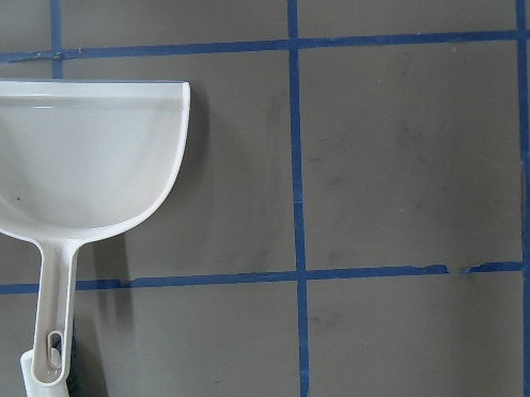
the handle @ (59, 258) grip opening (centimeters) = 3.3
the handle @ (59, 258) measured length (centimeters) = 12.5
